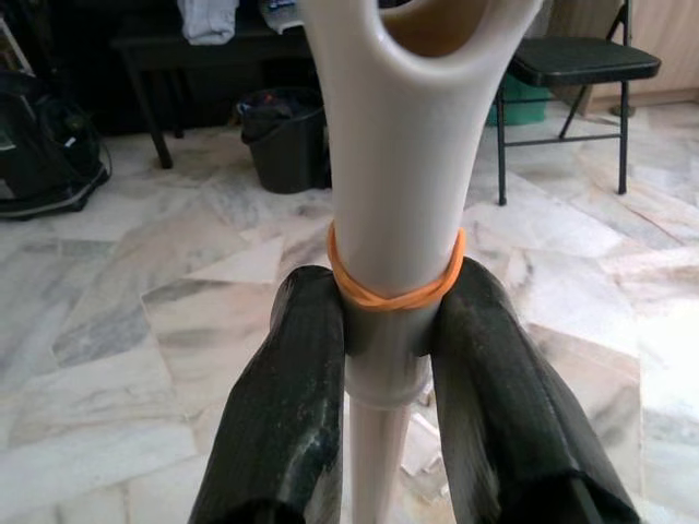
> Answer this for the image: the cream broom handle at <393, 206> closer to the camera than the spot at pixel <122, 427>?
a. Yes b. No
a
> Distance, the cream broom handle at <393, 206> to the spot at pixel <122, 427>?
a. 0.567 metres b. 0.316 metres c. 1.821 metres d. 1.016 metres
d
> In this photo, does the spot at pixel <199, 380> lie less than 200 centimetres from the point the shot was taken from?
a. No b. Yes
b
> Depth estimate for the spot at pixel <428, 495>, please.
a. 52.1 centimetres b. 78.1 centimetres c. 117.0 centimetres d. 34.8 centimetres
b
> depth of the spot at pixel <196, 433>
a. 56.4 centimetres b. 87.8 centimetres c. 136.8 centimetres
b
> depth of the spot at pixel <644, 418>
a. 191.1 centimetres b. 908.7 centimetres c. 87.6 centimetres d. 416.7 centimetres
c
